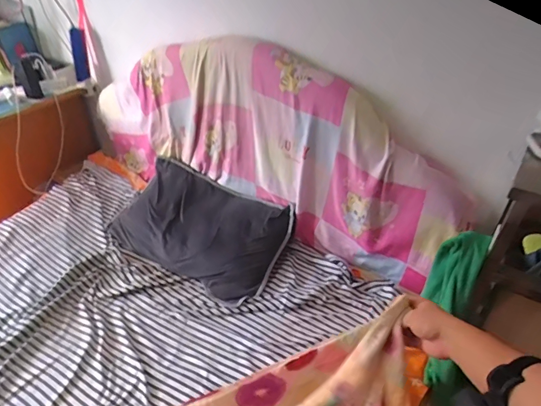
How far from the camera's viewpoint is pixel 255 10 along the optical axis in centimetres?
133.2

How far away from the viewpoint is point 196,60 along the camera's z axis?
1.211 meters

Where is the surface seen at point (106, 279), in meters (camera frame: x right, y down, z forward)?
(-0.525, 0.244, 1.280)

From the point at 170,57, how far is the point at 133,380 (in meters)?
0.947

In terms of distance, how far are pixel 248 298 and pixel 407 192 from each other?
1.814 feet

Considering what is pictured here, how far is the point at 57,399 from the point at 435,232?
106.8 cm

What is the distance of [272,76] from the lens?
110.0 centimetres

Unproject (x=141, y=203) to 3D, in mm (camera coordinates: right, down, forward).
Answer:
(-459, 3, 1417)

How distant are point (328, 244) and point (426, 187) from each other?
36.0 cm

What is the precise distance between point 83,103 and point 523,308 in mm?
1717

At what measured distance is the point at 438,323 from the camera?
616 mm

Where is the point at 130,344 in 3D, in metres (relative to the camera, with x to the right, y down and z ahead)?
(-0.388, 0.391, 1.105)

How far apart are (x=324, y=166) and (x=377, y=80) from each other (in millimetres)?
311

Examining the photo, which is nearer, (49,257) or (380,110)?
(380,110)

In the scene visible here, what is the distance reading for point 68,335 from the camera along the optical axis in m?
1.135

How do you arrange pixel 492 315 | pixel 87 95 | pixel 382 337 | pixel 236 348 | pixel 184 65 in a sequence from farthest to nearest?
pixel 87 95 > pixel 184 65 > pixel 236 348 > pixel 492 315 > pixel 382 337

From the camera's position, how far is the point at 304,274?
4.185 feet

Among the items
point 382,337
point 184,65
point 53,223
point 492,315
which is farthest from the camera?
point 53,223

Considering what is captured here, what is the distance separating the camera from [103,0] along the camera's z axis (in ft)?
5.009

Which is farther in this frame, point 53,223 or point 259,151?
point 53,223

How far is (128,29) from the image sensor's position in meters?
1.604

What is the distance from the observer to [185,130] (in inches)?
55.36
